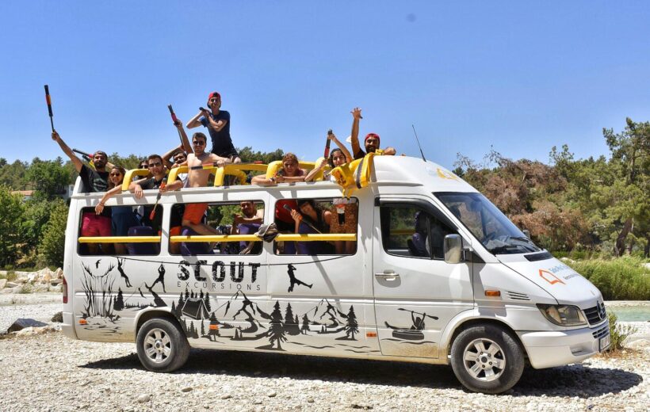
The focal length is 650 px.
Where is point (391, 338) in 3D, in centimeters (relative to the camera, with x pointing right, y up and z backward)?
(79, -158, -771)

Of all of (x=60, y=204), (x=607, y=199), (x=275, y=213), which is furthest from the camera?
(x=60, y=204)

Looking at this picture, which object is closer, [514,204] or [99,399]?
[99,399]

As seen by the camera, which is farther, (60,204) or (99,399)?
(60,204)

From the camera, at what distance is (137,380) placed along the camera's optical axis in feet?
28.2

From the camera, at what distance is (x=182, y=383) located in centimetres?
832

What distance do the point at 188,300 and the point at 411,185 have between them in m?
3.44

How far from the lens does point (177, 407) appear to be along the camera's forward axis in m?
7.17

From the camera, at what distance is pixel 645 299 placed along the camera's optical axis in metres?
24.2

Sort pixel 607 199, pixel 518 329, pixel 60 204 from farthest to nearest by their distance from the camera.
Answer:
pixel 60 204 > pixel 607 199 > pixel 518 329

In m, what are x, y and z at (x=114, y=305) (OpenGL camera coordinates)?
(-3.02, -1.43, -9.32)

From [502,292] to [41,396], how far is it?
5603mm

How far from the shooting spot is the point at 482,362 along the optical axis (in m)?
7.22

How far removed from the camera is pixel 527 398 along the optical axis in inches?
276

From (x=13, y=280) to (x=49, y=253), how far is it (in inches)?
587

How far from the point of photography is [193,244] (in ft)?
29.2

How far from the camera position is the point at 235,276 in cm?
856

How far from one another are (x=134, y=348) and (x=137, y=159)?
59964mm

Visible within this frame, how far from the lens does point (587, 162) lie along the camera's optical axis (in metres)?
65.3

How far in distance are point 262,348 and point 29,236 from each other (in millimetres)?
66509

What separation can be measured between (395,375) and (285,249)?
2.19 meters

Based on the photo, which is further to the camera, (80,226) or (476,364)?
(80,226)

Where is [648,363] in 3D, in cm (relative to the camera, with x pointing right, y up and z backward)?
(448, -218, -899)
